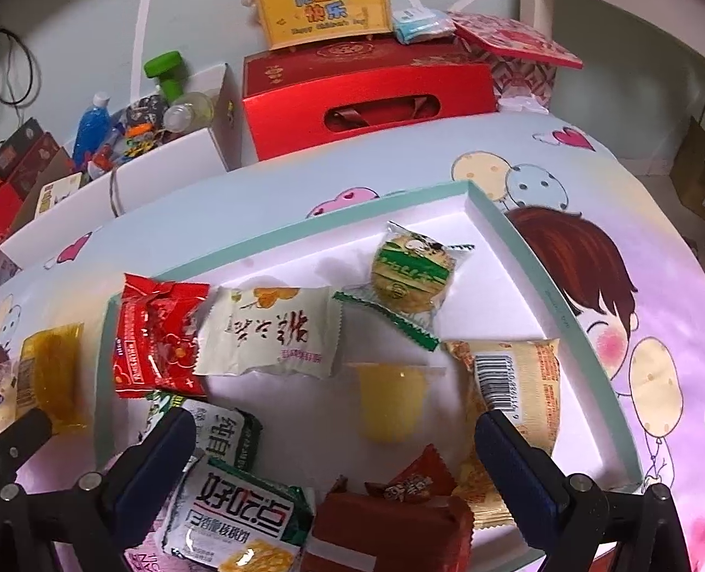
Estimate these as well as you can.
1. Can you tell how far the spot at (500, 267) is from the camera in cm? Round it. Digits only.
21
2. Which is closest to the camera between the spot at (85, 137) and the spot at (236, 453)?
spot at (236, 453)
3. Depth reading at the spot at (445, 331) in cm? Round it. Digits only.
19
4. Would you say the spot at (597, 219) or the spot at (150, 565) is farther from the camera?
spot at (597, 219)
